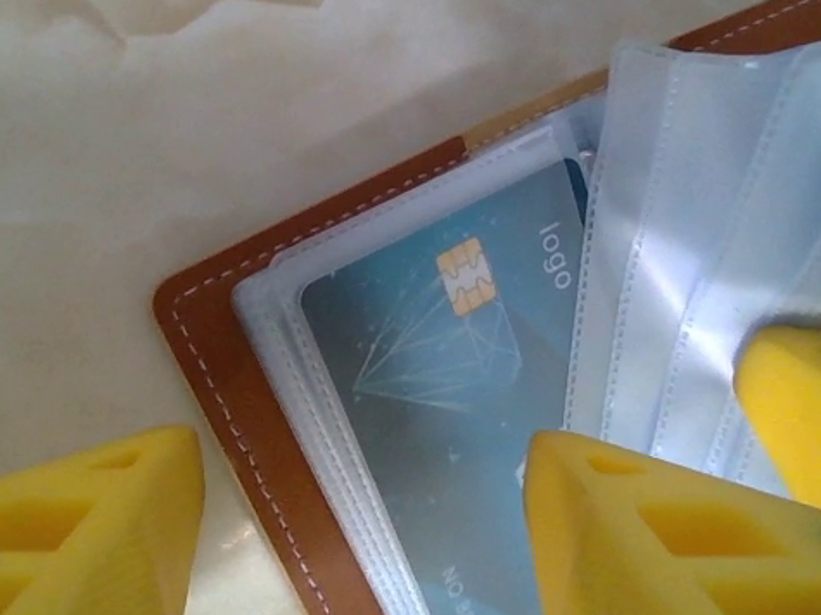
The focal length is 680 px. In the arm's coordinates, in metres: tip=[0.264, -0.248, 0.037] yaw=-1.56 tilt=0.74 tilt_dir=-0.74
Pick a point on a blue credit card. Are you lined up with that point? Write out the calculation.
Blue credit card: at (467, 365)
Where the gripper would land if it went straight down: (310, 436)
Error right in the picture: about 0.026 m
Error up in the picture: about 0.010 m
Picture right, in the arm's axes = (cos(yaw), sin(yaw)) = (cos(-1.56), sin(-1.56)) = (0.011, -1.000)
Picture up, in the arm's axes = (-sin(yaw), cos(yaw)) = (1.000, 0.011)
Move = error right * picture right + error up * picture up = 0.026 * (0.011, -1.000) + 0.010 * (1.000, 0.011) = (0.010, -0.026) m
Goal = tip + move = (0.264, -0.248) + (0.010, -0.026) = (0.274, -0.274) m
Distance to move = sqrt(0.010^2 + (-0.026)^2) = 0.028 m
Lined up (within 0.02 m)? 0.028 >= 0.02, so no
